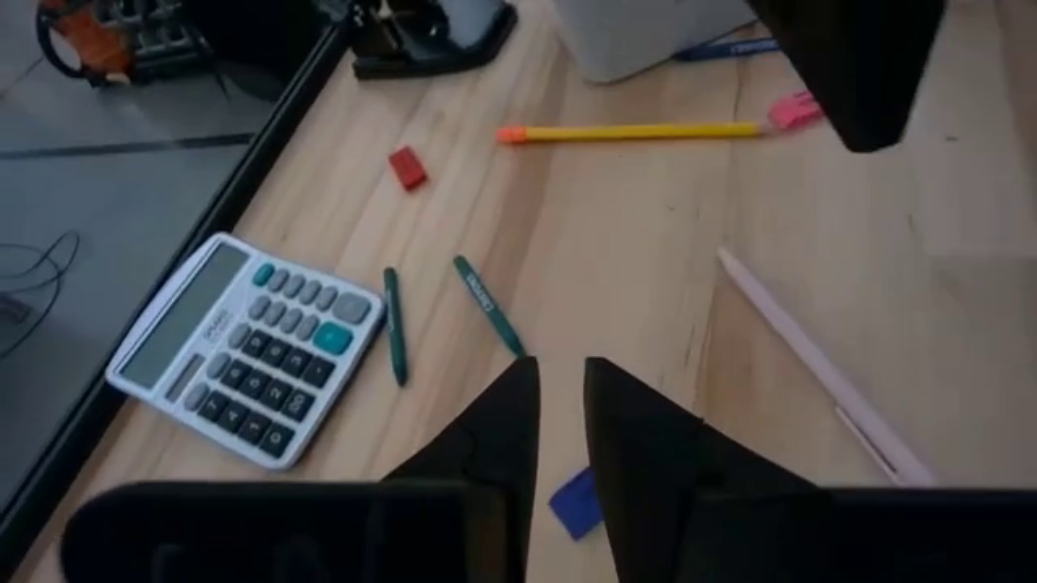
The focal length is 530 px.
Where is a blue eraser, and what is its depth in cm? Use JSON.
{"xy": [574, 501], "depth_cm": 23.5}
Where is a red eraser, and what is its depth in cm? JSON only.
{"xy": [405, 161], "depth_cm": 40.4}
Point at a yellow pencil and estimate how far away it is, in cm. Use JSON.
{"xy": [516, 135], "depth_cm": 37.6}
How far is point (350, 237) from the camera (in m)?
0.387
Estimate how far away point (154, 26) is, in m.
2.446
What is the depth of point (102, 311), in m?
2.034
